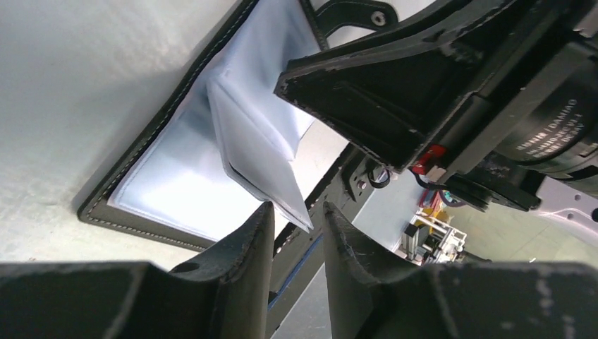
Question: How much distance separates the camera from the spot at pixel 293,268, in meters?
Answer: Maybe 0.330 meters.

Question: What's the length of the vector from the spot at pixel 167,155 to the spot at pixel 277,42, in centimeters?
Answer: The distance is about 8.5 centimeters.

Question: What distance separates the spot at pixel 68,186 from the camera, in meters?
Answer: Looks like 0.123 meters.

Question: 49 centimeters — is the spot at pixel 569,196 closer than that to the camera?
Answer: yes

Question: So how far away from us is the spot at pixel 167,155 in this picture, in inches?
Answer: About 5.8 inches from the camera.

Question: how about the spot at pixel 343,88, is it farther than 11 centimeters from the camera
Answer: yes

